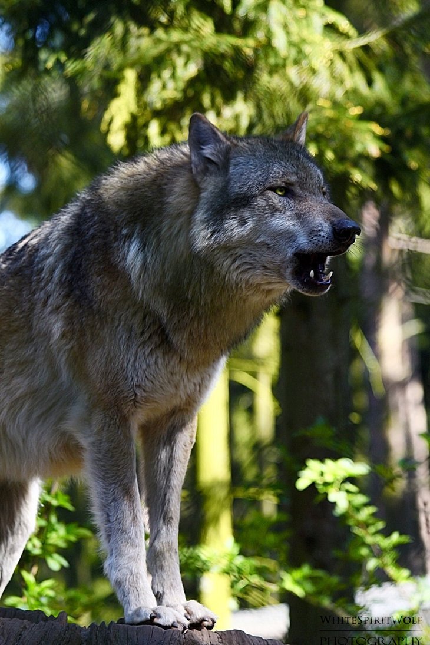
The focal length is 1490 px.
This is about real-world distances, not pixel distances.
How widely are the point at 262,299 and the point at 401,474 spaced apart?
4.84 meters

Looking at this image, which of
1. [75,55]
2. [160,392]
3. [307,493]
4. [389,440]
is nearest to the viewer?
[160,392]

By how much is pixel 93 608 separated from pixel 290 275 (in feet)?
18.9

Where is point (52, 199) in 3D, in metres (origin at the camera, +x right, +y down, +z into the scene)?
(-1.80, -1.35, 16.47)

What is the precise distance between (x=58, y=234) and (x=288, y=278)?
5.28ft

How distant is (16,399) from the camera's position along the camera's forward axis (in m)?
8.75

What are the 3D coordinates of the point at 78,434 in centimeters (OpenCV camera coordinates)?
(-74, 60, 806)

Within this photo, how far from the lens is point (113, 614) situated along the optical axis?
16.5 metres

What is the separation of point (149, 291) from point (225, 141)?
97 cm

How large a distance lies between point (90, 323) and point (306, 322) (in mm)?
6490

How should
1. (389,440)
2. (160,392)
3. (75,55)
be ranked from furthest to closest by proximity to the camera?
(389,440) > (75,55) > (160,392)

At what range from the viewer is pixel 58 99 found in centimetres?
1310

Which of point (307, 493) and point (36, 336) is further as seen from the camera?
point (307, 493)

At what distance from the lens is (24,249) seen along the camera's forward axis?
923 cm

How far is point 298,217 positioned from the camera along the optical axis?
7867mm

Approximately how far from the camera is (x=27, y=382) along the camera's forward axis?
342 inches

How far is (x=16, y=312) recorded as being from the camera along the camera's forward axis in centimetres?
878

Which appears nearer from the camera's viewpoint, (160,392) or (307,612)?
(160,392)

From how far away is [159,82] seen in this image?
11977mm

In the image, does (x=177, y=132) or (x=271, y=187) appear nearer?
(x=271, y=187)

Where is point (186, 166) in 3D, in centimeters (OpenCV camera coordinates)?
(-16, -89, 849)

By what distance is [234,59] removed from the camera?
467 inches

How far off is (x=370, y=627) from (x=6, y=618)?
5921 mm
